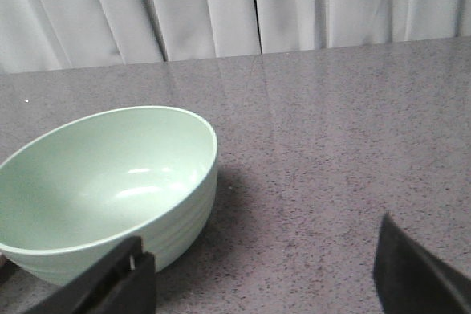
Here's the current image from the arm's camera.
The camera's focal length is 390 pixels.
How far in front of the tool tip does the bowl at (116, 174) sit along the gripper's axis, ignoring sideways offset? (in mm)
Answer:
The along-axis distance from the fingertips to the bowl at (116, 174) works out to 295 millimeters.
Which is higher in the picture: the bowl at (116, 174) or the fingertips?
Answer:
In the picture, the bowl at (116, 174) appears higher than the fingertips.
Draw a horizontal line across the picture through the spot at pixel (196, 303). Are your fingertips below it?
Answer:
No.
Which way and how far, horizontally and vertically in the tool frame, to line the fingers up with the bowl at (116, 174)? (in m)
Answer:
To center the bowl at (116, 174) on the tool axis, the gripper moves 0.154 meters left and 0.102 meters down.
